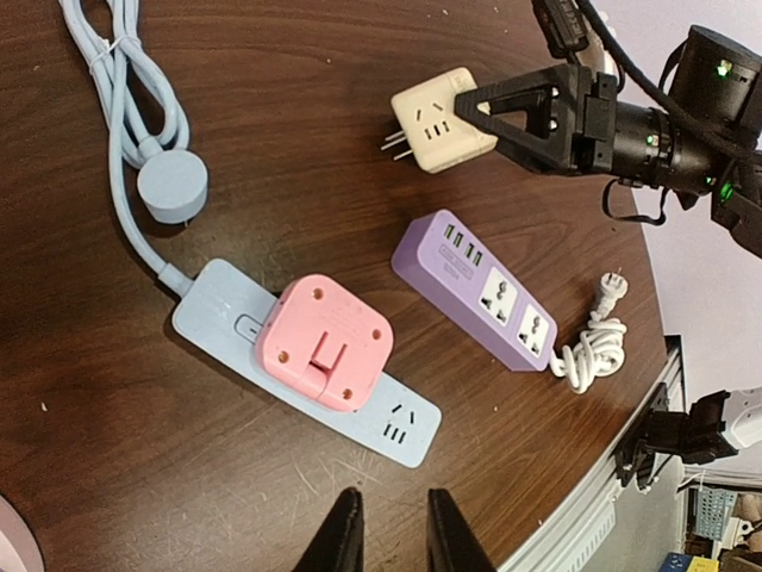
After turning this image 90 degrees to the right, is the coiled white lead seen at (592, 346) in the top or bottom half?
Bottom
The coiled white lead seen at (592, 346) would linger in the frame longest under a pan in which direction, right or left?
Right
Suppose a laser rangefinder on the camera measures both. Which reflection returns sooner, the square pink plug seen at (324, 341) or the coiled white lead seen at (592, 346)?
The square pink plug
